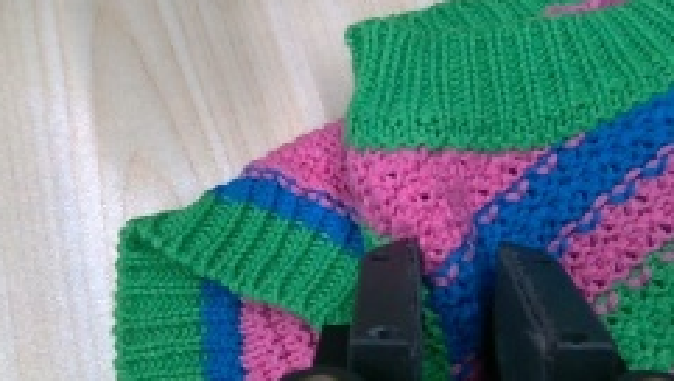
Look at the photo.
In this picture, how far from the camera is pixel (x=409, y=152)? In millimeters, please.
96
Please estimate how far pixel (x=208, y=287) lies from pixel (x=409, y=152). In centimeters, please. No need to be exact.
4
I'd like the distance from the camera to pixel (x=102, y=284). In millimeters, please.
132
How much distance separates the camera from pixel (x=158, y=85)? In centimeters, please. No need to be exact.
15
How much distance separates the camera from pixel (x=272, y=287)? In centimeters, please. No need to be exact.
10
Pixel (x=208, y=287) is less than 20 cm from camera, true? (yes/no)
yes
